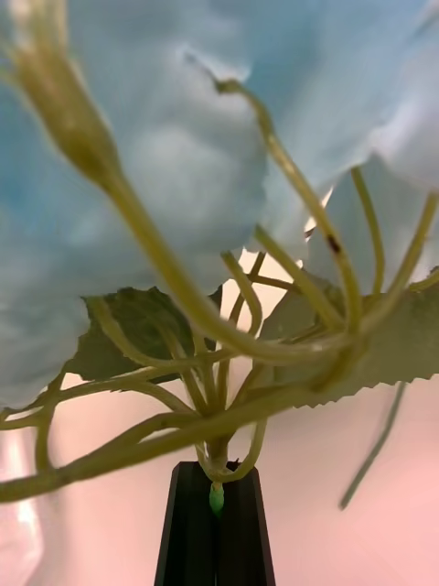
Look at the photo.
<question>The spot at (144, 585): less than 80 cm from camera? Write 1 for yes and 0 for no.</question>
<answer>1</answer>
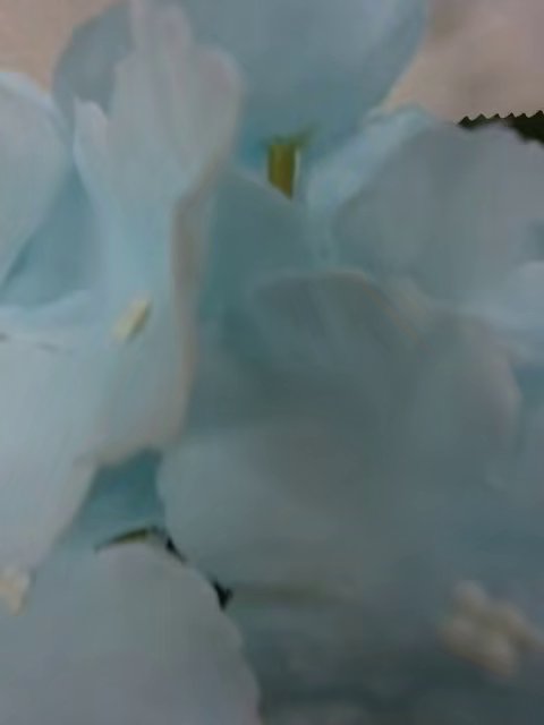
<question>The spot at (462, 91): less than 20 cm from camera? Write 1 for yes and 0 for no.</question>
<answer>1</answer>
